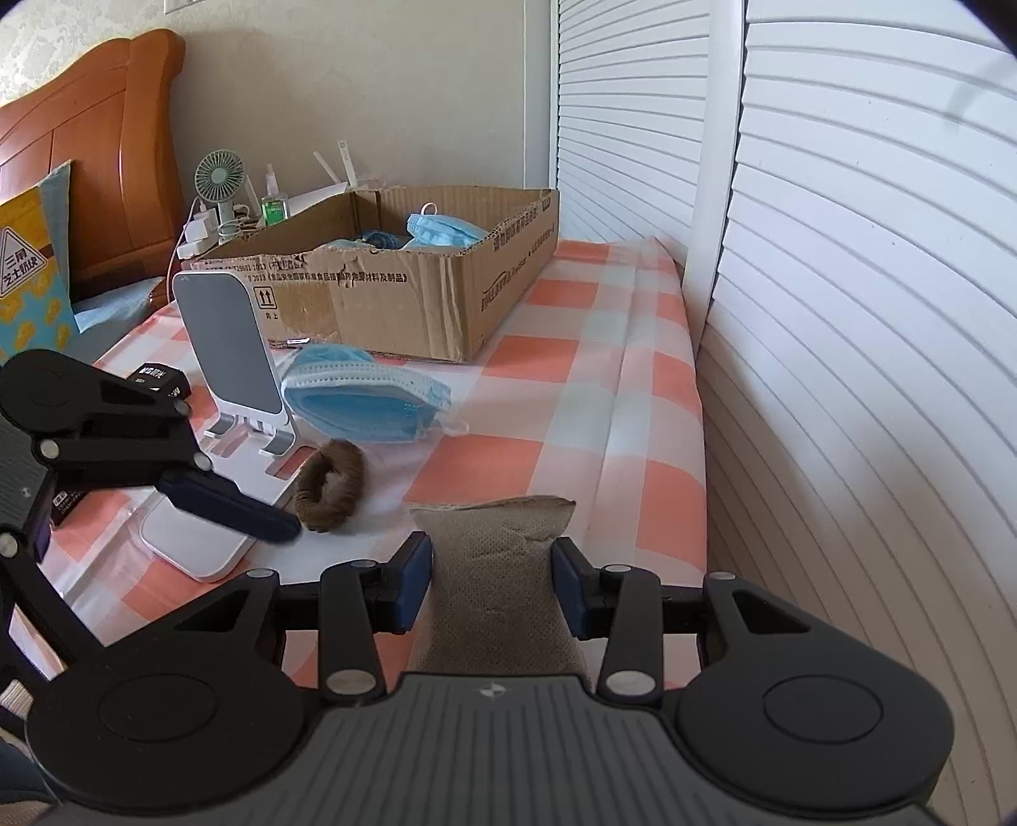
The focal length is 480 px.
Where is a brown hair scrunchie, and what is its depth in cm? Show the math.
Position in the image: (331, 477)
Opposite edges: (308, 530), (352, 443)
Size in pixels = sqrt((352 - 308)^2 + (530 - 443)^2) = 97 px
Physical size ≈ 4.7 cm
Depth = focal length * physical size / size in pixels = 480 * 4.7 / 97 = 23.3 cm
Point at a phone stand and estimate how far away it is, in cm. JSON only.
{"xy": [232, 359], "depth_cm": 21.1}
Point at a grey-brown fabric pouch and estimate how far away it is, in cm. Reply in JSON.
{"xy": [499, 572], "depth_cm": 13.2}
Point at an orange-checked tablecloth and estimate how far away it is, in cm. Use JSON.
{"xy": [560, 407], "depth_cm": 27.3}
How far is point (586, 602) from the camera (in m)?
0.100
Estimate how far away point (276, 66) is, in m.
0.749
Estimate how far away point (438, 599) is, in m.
0.132
